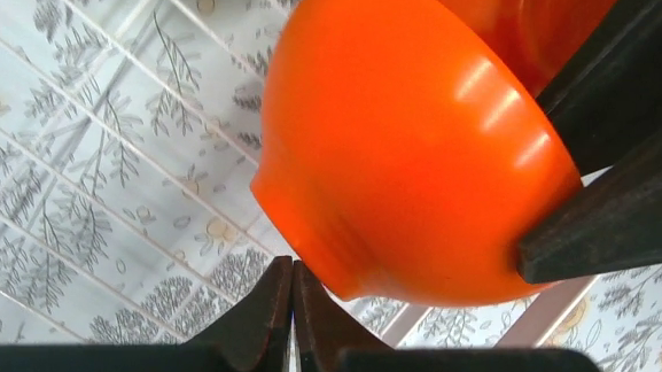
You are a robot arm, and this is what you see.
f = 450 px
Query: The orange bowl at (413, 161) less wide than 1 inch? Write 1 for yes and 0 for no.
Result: 0
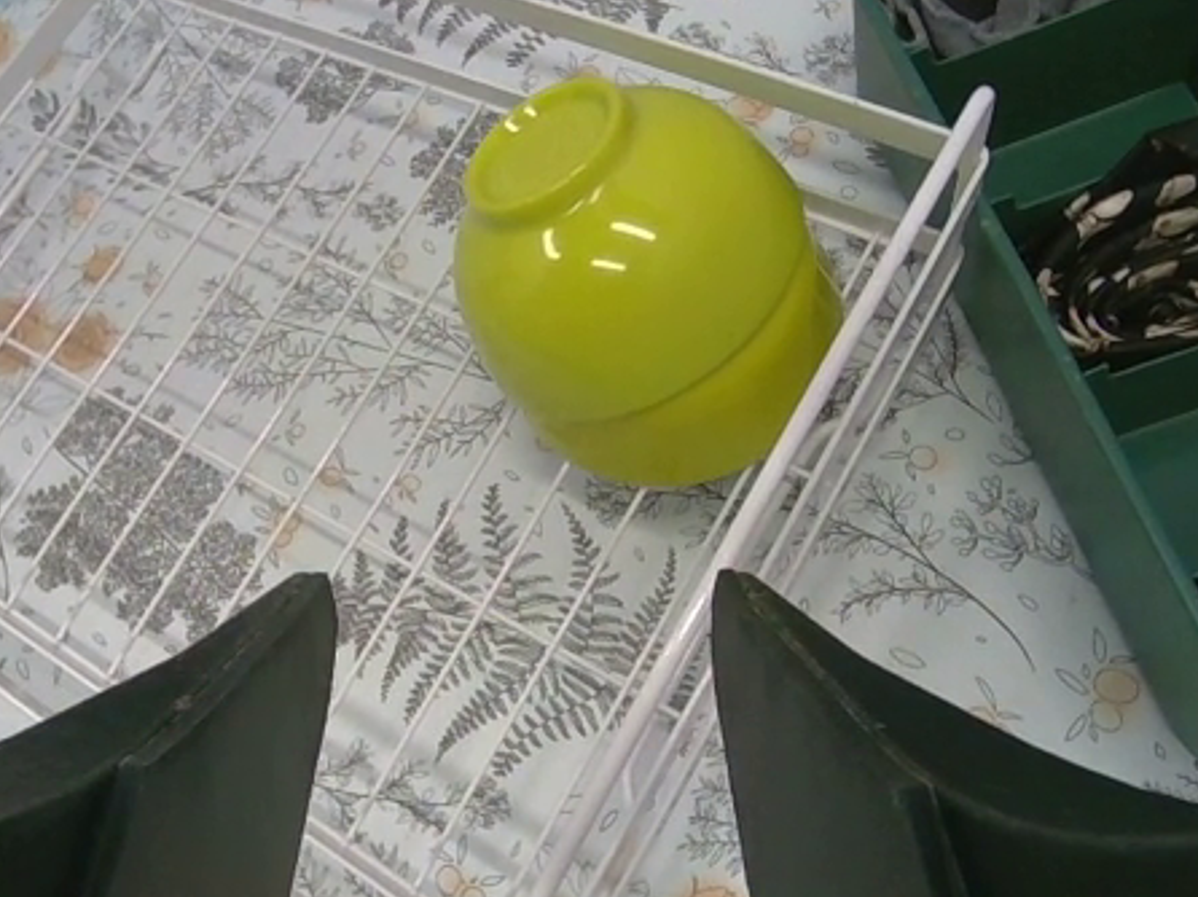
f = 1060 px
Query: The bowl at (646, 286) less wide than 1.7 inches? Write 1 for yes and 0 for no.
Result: 0
